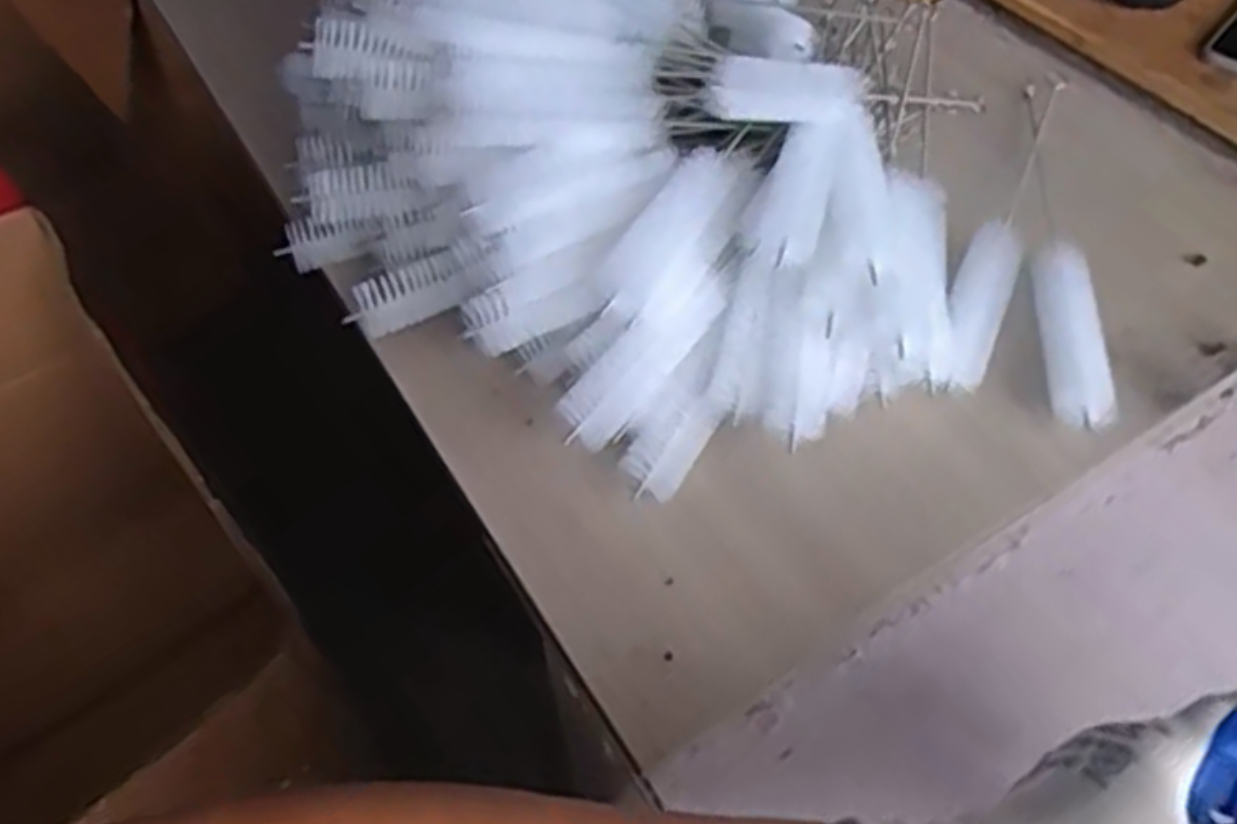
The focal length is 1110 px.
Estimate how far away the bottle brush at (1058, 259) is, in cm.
68.2
